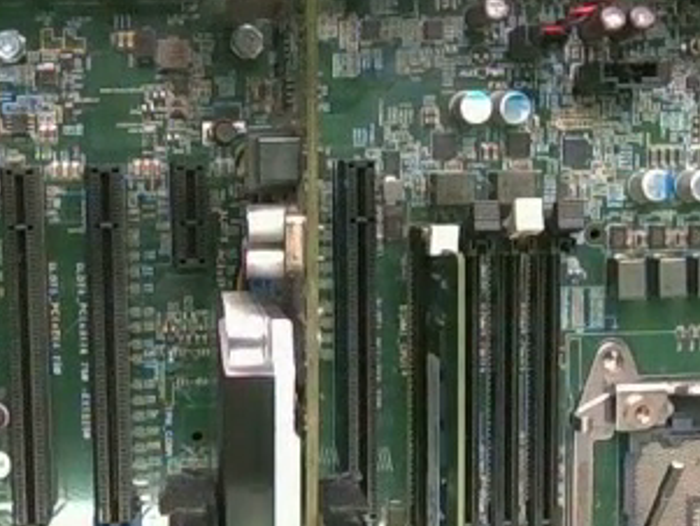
(1) Which has the lower depth value, the point at (5,73) or the point at (687,380)?
Solution: The point at (5,73)
(2) Measure the point at (98,499) to the point at (50,154), straight line. (in inches) A rough figure will do. Write numbers in words.
Solution: Three inches
(3) What's the depth to the point at (689,455)? (in inches) A rough figure will do. Write numbers in words.
Solution: Ten inches
(4) Between the point at (422,59) and the point at (687,380), what's the distance? (in inches) A rough figure will do. Write numbers in words.
Solution: Four inches
(5) Distance, the point at (5,73) to the point at (573,252)? (in inches) A rough figure will do. Write numbers in words.
Solution: Six inches
